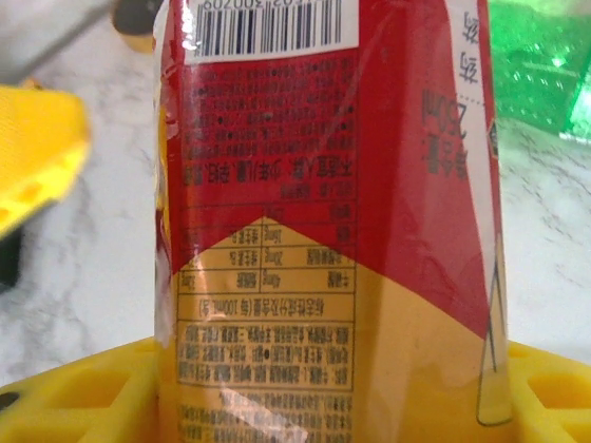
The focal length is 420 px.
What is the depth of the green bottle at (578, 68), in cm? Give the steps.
Physical size ≈ 5.8 cm
Edges: (571, 138), (585, 16)
Size in the image = √((585 − 571)² + (138 − 16)²) = 123 px
Depth = focal length × physical size / size in the image = 420 × 5.8 / 123 = 19.8 cm
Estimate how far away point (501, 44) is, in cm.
20.7
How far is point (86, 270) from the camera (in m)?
0.28
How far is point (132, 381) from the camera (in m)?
0.07
